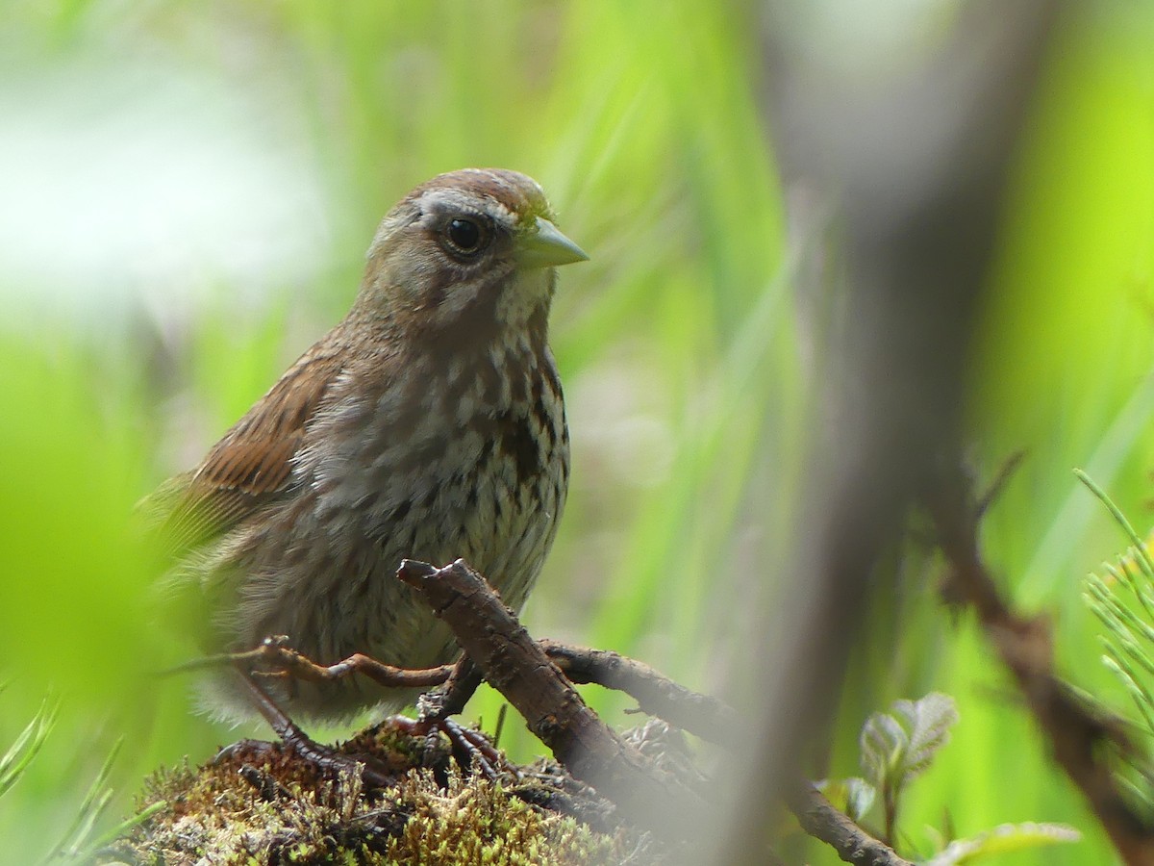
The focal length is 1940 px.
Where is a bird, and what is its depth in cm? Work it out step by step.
Location: (385, 455)
Edges: (223, 718), (541, 191)
Apparent size = √((541 - 223)² + (718 - 191)²) = 616 px
Actual size ≈ 11.0 cm
Distance from the camera = focal length · actual size / apparent size = 1940 · 11.0 / 616 = 34.6 cm
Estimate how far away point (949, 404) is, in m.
0.152
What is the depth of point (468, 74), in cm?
44.7
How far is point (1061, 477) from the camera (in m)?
0.363
